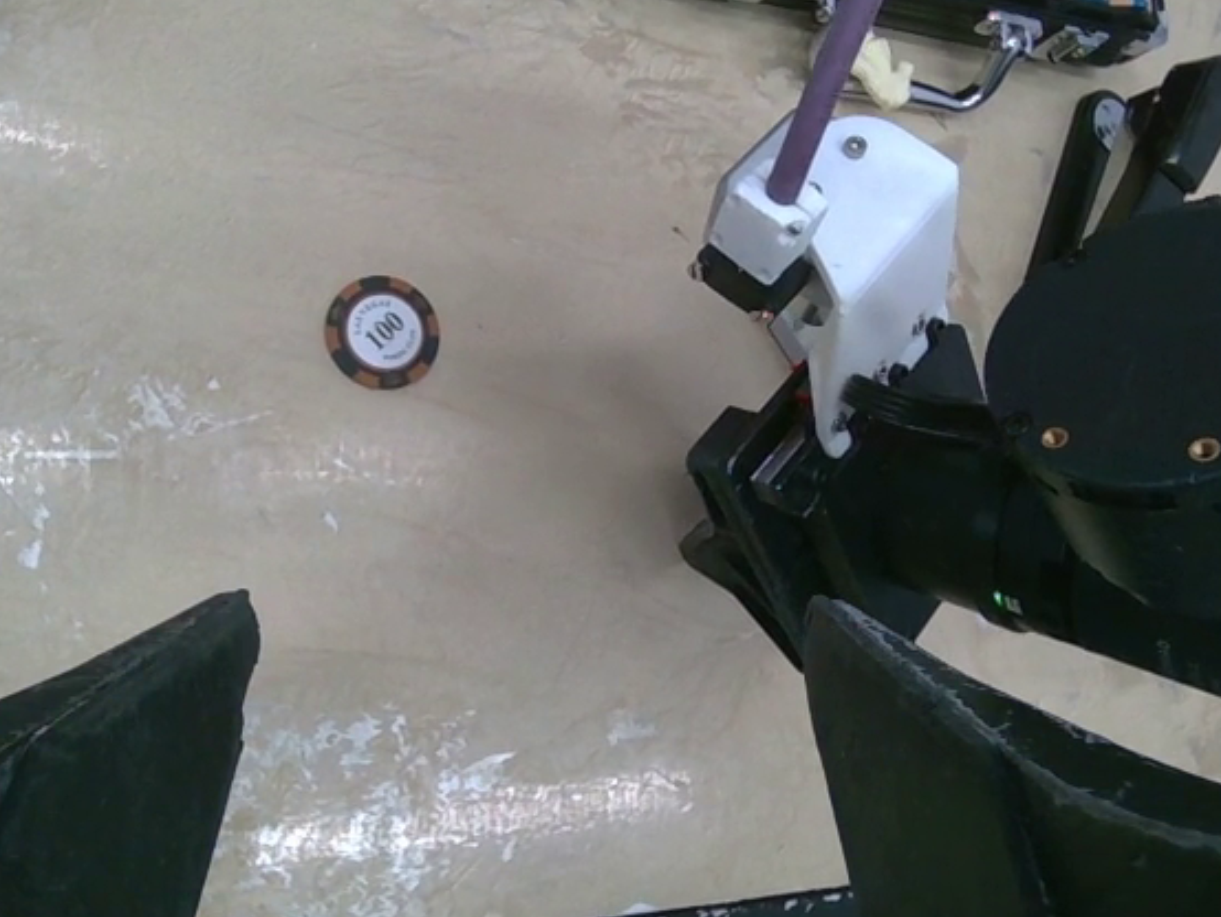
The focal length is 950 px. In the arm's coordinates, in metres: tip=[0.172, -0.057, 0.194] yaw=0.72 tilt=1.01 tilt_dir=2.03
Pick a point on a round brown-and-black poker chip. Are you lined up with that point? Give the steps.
Round brown-and-black poker chip: at (382, 318)
Where the gripper would land if it went straight down: (341, 589)
Error right in the picture ≈ 0.011 m
Error up in the picture ≈ 0.094 m
Picture right, in the arm's axes = (cos(yaw), sin(yaw)) = (cos(0.72), sin(0.72)) = (0.752, 0.659)
Picture up, in the arm's axes = (-sin(yaw), cos(yaw)) = (-0.659, 0.752)
Move = error right × picture right + error up × picture up = 0.011 × (0.752, 0.659) + 0.094 × (-0.659, 0.752) = (-0.054, 0.078) m
Goal = tip + move = (0.172, -0.057) + (-0.054, 0.078) = (0.118, 0.021) m
Length of the move = √((-0.054)² + 0.078²) = 0.095 m
Lined up (within 0.02 m)? 0.095 ≥ 0.02, so no
